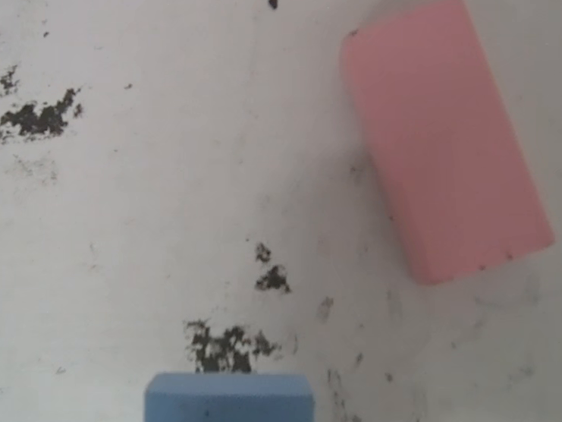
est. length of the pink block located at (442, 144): 6 centimeters
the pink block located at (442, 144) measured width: 3 centimeters
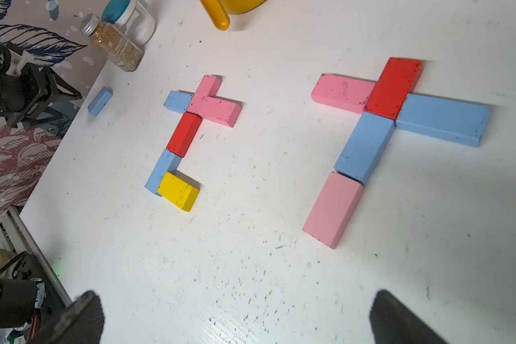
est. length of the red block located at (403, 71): 6 centimeters
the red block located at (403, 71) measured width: 3 centimeters
